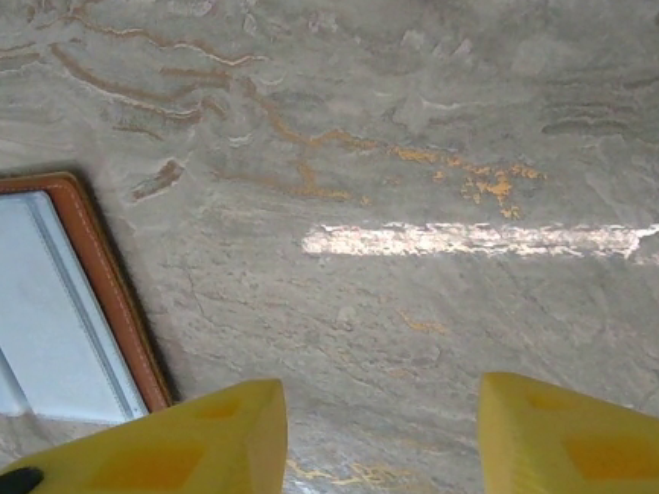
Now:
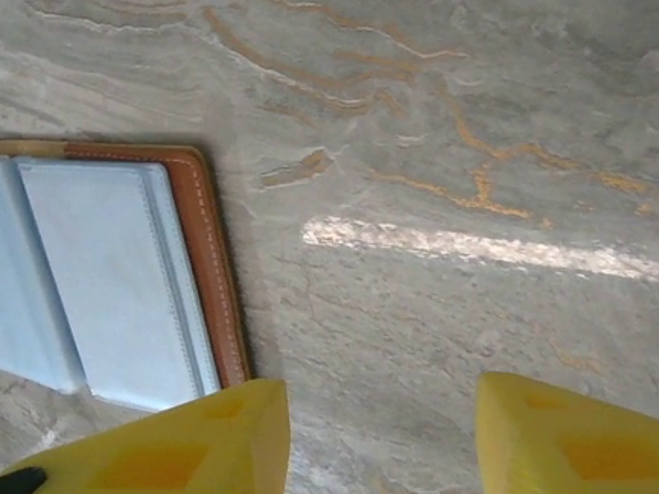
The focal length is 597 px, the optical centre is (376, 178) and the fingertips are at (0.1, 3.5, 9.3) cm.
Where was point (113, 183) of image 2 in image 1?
[7, 214]
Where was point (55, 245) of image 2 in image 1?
out of view
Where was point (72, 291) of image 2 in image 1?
out of view
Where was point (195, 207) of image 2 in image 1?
[80, 226]
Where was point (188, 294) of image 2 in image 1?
[91, 307]
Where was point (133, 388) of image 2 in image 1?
[67, 402]
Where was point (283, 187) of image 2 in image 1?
[151, 198]
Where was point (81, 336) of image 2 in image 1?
[13, 360]
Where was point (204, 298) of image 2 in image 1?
[106, 309]
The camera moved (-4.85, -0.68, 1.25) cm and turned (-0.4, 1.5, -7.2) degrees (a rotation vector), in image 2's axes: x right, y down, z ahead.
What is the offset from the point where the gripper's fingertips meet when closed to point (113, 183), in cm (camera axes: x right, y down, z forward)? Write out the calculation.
Match in image 1: (7, 214)
Lens distortion: small
Without the rotation = (7, 214) rotated by (0.4, -1.5, 7.2) degrees = (-16, 162)
Disparity in x = -16 − 113 = -129 px
Pixels from centre = -16 − 376 = -392 px
Depth = (focal length × move right − pixels from centre × move ahead) / disparity = (597 × (-4.85) − (-392) × 1.25) / (-129) = (-2895.45 − (-490)) / (-129) = -2405.45 / (-129) = 18.6 cm
Right of the camera = (x − centre x) × depth / focal length = (113 − 376) × 18.6 / 597 = -8.2 cm
Down from the camera = (y − centre y) × depth / focal length = (183 − 178) × 18.6 / 597 = 0.2 cm
From the fingertips = (right, down, depth) − fingertips = (-8.2, 0.2, 18.6) − (0.1, 3.5, 9.3) = (-8.3, -3.3, 9.3) cm
Between the fingers? no
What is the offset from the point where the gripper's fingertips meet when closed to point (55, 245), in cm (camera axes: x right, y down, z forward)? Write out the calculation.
Match in image 1: out of view, so can't triangulate
Depth by eye ≈ 20.4 cm
Right of the camera = (x − centre x) × depth / focal length = (55 − 376) × 20.4 / 597 = -11.0 cm
Down from the camera = (y − centre y) × depth / focal length = (245 − 178) × 20.4 / 597 = 2.3 cm
From the fingertips = (right, down, depth) − fingertips = (-11.0, 2.3, 20.4) − (0.1, 3.5, 9.3) = (-11.1, -1.2, 11.1) cm
Between the fingers? no
